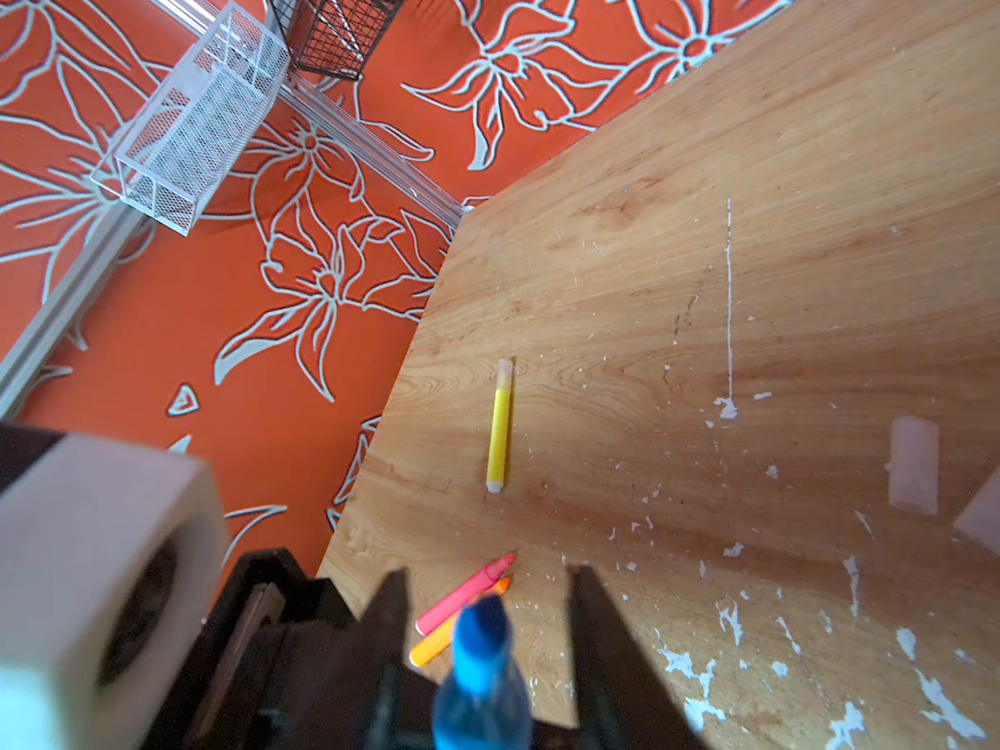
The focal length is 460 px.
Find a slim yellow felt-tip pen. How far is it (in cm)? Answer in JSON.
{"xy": [507, 364], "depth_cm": 49.2}
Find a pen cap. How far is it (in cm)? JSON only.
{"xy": [484, 635], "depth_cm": 7.9}
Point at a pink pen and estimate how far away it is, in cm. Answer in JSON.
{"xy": [493, 570], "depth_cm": 36.3}
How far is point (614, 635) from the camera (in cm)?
7.3
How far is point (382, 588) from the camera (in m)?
0.086
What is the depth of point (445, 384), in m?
0.603
